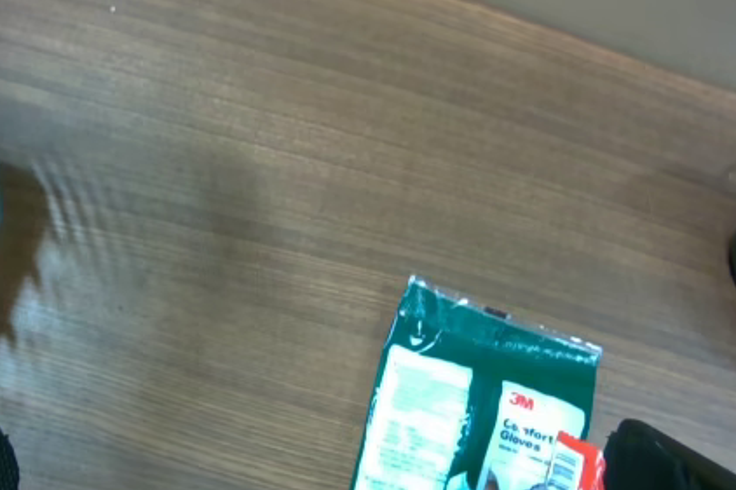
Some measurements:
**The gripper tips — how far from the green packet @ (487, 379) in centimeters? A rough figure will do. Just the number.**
27

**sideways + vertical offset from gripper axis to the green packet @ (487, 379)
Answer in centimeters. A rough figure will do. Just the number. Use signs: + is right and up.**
[11, -15]

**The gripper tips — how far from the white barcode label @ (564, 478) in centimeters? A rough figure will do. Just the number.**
30

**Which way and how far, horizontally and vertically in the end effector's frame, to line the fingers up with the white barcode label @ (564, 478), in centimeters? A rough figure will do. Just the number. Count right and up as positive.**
[15, -19]

